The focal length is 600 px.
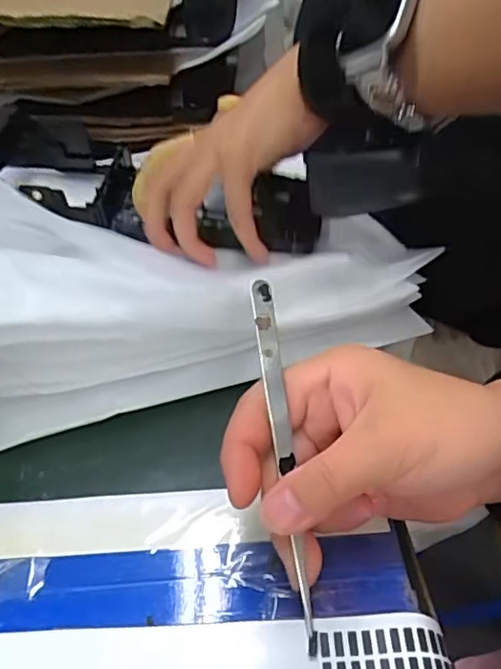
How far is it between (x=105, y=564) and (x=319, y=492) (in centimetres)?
9.9

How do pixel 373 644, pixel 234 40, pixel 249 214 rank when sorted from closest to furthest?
pixel 373 644 < pixel 249 214 < pixel 234 40

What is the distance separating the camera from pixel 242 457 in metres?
0.22

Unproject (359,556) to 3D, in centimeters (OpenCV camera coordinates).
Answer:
(4.6, 9.4, 23.5)

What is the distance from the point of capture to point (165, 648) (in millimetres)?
203

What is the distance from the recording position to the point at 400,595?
8.63 inches

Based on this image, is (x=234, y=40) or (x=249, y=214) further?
(x=234, y=40)

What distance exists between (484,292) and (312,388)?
264 mm

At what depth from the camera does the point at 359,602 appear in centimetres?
21.7

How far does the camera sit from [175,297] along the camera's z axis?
31.6 centimetres

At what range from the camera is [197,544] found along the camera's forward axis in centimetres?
24.4

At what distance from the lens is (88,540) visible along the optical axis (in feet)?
0.81

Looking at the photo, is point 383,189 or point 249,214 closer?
point 383,189

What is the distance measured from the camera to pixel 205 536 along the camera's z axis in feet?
0.81

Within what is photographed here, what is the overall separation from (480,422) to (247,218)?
20.7 cm

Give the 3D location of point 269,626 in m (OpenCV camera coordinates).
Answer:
(0.007, 0.109, 0.207)

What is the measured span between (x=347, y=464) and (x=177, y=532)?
92mm

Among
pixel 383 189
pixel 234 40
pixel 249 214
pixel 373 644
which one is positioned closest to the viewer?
pixel 373 644

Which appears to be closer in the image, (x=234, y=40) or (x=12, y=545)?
(x=12, y=545)

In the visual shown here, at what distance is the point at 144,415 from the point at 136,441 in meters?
0.01

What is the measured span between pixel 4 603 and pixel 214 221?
10.73 inches

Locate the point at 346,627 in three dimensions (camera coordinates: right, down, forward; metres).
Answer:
(0.036, 0.110, 0.205)

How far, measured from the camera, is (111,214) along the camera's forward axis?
16.41 inches
